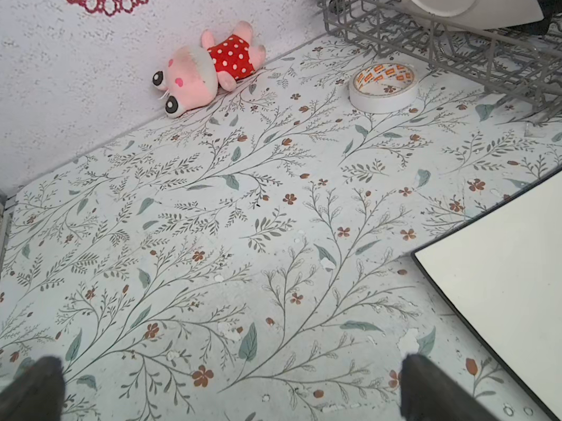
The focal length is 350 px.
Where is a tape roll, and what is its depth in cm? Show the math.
Position in the image: (384, 86)
Opposite edges: (349, 88), (417, 88)
Size in pixels = 417 - 349 = 68 px
Physical size ≈ 9.1 cm
Depth = focal length · physical size / size in pixels = 350 · 9.1 / 68 = 46.8 cm
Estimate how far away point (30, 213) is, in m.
0.583
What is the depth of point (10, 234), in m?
0.559
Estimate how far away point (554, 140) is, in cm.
38.5
